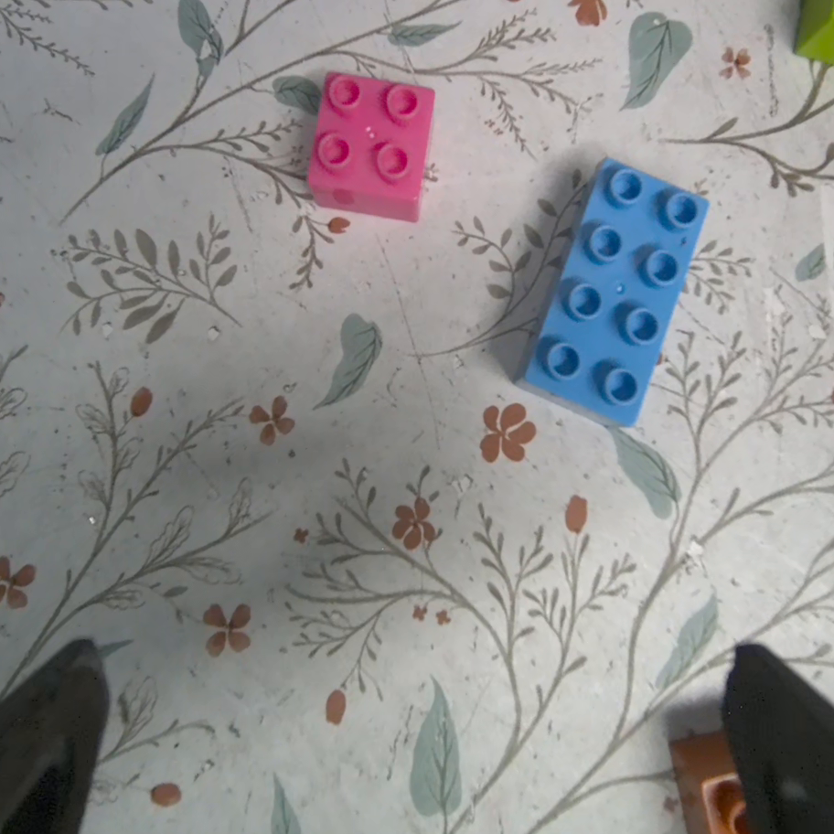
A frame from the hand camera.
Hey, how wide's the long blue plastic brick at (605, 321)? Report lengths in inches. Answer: 1.2
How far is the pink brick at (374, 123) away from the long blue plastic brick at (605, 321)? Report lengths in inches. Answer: 3.2
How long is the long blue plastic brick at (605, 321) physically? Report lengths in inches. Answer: 2.5
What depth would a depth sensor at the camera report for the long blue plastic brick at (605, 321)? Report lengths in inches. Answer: 6.5
